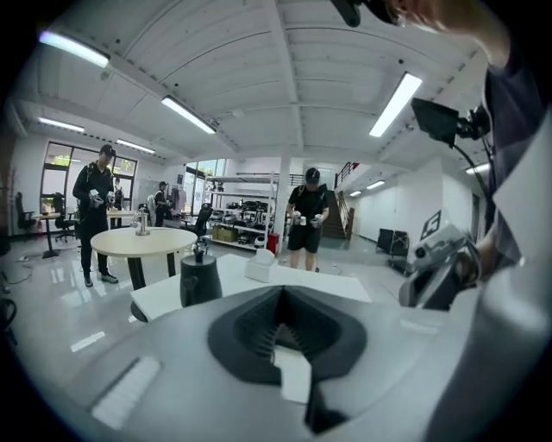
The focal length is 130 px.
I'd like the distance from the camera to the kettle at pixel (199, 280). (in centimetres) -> 29.6 centimetres
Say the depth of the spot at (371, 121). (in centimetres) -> 168.7 centimetres
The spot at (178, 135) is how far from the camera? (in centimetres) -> 256.6 centimetres
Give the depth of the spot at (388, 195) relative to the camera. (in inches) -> 152.2 inches
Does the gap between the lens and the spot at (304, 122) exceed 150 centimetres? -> yes
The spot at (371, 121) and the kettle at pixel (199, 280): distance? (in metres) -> 3.007 metres
